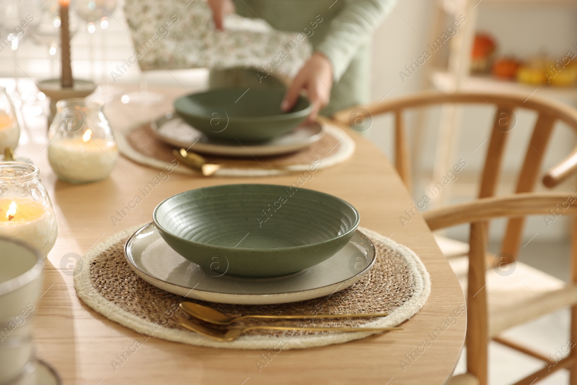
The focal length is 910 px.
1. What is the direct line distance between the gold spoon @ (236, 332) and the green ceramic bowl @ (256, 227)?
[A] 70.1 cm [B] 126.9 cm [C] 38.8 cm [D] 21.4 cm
D
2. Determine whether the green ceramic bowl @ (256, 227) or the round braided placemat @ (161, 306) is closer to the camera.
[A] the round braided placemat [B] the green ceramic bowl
A
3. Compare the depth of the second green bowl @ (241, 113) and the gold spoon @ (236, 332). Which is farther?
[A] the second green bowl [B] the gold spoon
A
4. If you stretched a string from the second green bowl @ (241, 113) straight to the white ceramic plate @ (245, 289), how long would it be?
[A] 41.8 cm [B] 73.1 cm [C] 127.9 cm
B
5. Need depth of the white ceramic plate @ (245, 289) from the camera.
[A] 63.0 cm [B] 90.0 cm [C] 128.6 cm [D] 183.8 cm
B
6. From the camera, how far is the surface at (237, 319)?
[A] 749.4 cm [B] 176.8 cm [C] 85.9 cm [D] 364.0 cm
C
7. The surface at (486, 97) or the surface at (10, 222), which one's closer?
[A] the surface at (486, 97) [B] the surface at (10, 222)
B
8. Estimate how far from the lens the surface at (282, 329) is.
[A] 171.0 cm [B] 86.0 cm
B
